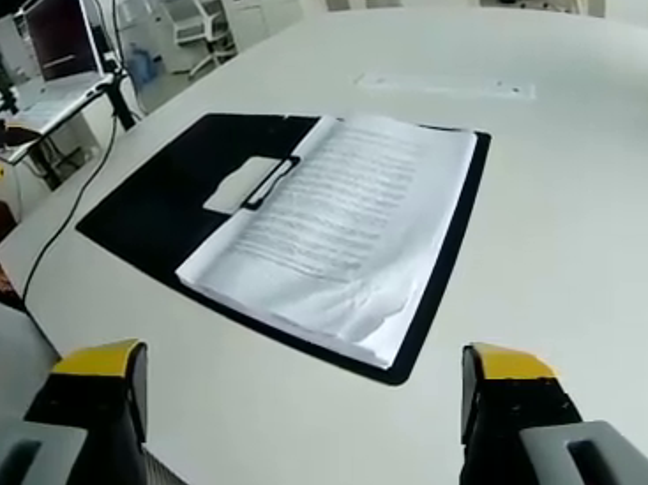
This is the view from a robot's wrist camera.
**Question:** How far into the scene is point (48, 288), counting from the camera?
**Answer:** It's 0.370 m away.

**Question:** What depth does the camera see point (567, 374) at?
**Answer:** The camera is 0.204 m from point (567, 374).

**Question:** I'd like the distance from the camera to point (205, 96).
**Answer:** About 0.704 m.

